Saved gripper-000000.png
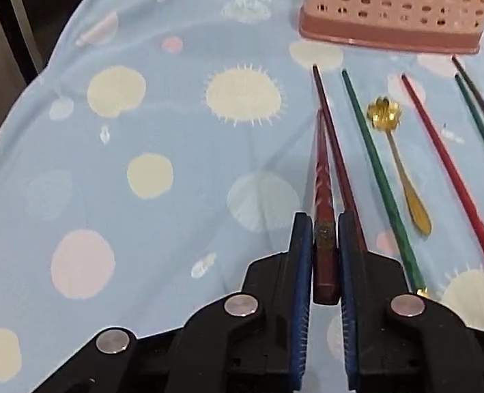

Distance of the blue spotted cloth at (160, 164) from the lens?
29.7 centimetres
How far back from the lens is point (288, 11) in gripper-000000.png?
39.6 centimetres
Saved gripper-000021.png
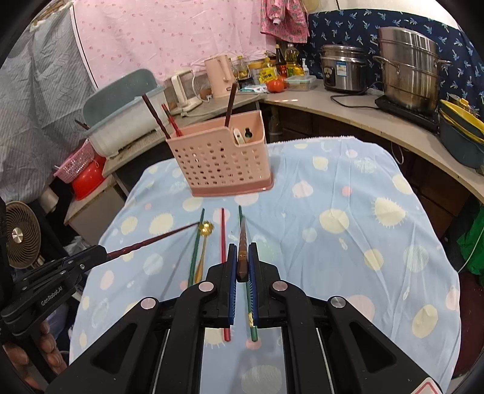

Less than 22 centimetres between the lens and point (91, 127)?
No
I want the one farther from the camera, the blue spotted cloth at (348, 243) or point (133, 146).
Point (133, 146)
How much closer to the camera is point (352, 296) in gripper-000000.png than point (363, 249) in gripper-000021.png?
14.5 centimetres
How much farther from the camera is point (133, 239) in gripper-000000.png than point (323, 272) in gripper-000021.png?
3.8 centimetres
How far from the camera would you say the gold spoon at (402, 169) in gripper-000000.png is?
29.0 centimetres
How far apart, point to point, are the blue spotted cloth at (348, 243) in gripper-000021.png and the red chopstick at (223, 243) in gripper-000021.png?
20.0 centimetres
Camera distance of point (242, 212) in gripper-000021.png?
34.8 centimetres
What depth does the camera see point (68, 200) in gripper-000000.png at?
28.3 centimetres
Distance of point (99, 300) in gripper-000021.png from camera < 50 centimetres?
Yes
